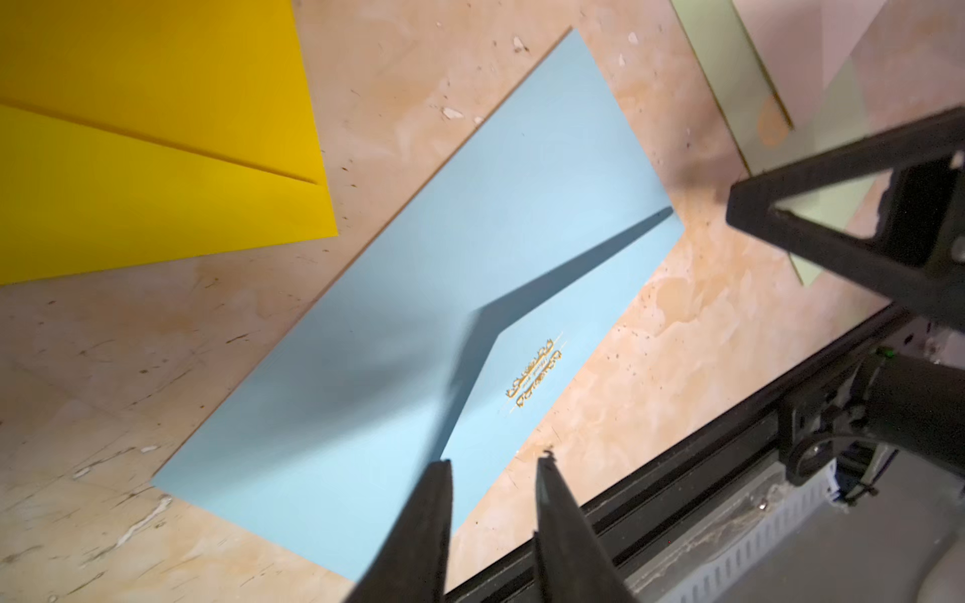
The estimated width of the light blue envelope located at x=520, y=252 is 0.11 meters.
